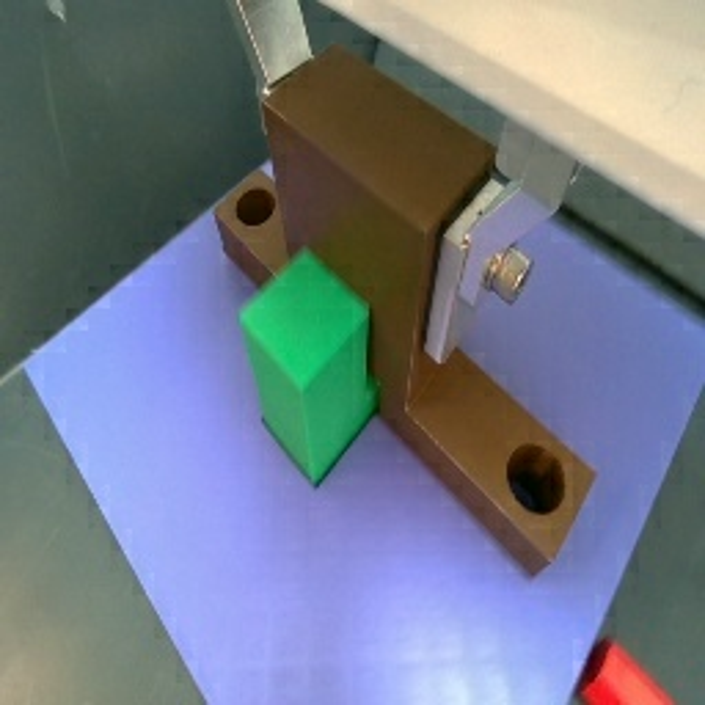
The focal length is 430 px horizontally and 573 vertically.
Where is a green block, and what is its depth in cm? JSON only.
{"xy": [304, 359], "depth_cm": 13.1}
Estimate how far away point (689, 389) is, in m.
0.183
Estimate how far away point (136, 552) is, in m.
0.157
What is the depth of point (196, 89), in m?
0.285
